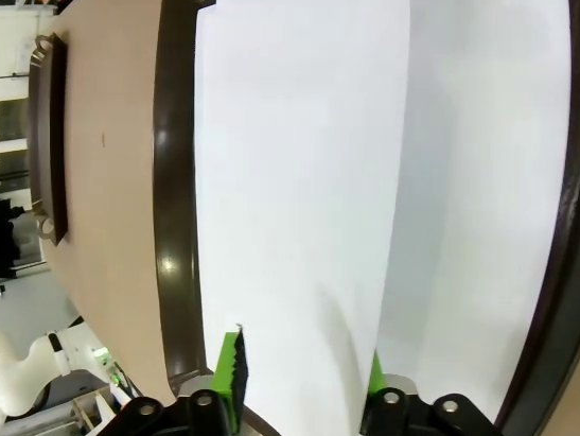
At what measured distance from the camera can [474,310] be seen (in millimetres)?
153

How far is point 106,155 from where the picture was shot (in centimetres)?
43.1

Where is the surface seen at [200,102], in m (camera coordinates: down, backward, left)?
(-0.084, -0.265, 0.065)

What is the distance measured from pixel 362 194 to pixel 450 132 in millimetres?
52

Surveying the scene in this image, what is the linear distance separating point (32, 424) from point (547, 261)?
4724 mm

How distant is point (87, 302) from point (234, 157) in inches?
21.14

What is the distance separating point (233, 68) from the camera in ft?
0.772

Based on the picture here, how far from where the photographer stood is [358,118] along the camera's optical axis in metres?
0.178

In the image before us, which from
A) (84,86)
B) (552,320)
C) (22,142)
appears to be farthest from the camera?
(22,142)

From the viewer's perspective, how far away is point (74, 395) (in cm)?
376.6

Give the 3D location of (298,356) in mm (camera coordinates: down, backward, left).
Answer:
(87, -228, -5)

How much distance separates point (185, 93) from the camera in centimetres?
26.8

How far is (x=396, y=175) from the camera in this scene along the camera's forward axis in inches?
6.62

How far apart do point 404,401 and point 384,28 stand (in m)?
0.155

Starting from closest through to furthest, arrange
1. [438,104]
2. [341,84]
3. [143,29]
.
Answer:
[438,104] < [341,84] < [143,29]

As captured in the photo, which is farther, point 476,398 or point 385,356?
point 385,356

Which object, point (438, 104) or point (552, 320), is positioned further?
point (438, 104)

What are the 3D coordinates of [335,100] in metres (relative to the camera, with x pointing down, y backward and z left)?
(-0.059, -0.185, -0.023)

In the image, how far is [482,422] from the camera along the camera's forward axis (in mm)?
81

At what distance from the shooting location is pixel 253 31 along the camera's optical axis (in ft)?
0.718

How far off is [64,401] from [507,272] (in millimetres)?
4937

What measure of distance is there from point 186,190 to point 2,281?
4.674 metres

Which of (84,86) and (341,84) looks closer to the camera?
(341,84)
